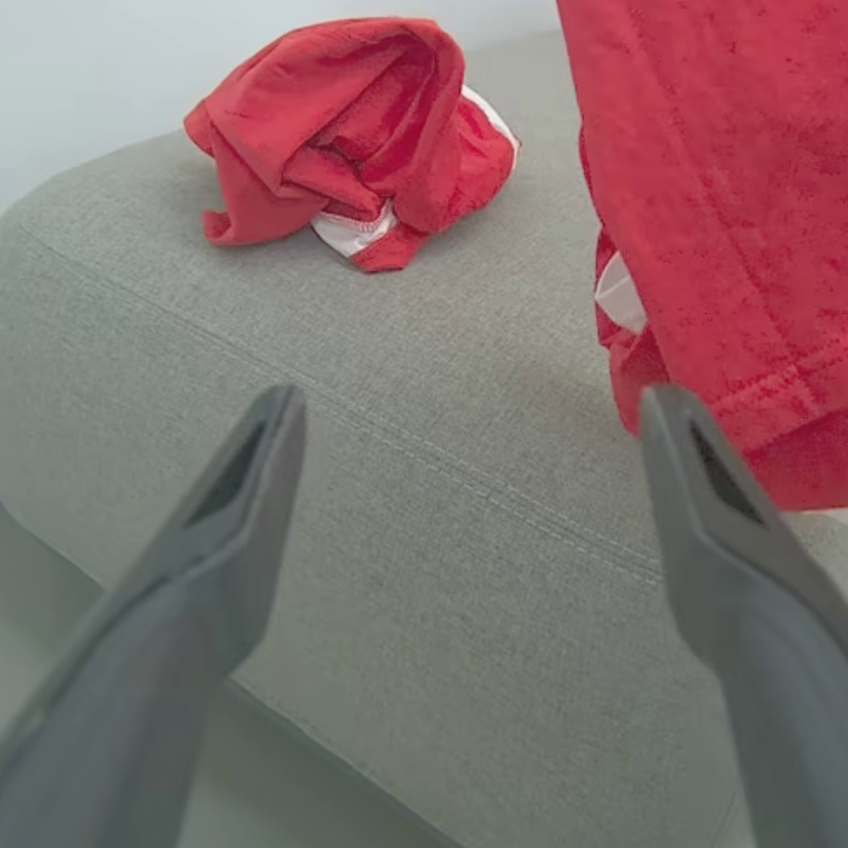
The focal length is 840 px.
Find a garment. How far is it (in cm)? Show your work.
Position in the image: (360, 150)
Edge pixels: (207, 237), (462, 75)
Span in the image = sqrt((462 - 207)**2 + (237 - 75)**2) = 302 px
Real span ~ 16.9 cm
Distance = focal length * real span / span in the image = 840 * 16.9 / 302 = 47.0 cm
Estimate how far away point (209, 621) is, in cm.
8.3
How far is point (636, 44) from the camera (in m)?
0.239
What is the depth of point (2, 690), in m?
0.583
